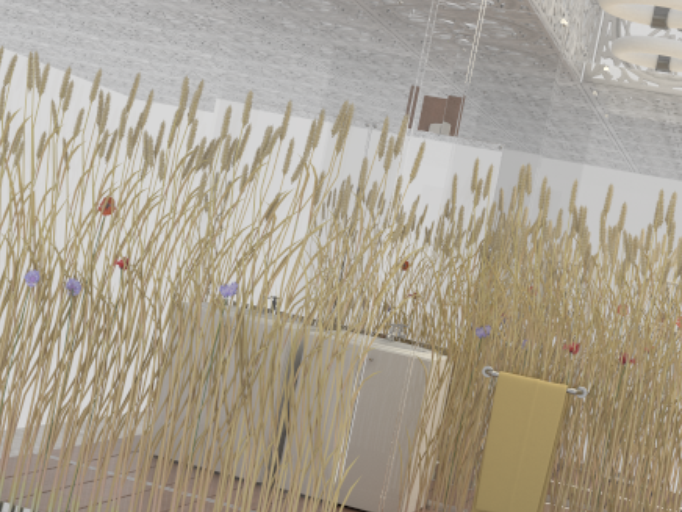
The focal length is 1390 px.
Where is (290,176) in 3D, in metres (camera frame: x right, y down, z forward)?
(-0.18, -0.28, 4.86)

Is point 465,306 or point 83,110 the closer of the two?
point 83,110

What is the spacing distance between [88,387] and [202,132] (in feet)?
3.34

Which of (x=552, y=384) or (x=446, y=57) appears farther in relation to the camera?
(x=446, y=57)

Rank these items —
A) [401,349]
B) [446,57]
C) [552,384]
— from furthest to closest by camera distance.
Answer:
[446,57]
[401,349]
[552,384]

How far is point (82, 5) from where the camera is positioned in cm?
510

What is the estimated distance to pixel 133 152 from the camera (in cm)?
502

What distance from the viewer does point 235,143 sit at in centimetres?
491

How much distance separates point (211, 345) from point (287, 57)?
1.05 meters

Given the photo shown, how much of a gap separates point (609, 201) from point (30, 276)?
2.38m

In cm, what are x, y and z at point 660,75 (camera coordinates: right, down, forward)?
(130, -74, 577)

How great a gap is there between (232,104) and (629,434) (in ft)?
7.10

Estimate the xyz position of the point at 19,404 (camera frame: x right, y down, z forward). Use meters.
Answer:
(-1.20, 0.55, 5.09)

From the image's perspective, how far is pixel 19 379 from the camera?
510 centimetres

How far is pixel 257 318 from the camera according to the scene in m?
4.86

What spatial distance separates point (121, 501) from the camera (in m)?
4.96

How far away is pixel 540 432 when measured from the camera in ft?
18.8

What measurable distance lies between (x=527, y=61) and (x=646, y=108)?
531mm

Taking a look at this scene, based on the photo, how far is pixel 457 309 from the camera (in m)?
5.94

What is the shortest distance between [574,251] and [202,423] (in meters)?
1.83

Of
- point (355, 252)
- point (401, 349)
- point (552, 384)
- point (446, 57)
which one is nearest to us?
point (355, 252)

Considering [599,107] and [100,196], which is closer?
[100,196]

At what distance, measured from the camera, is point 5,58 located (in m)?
5.18
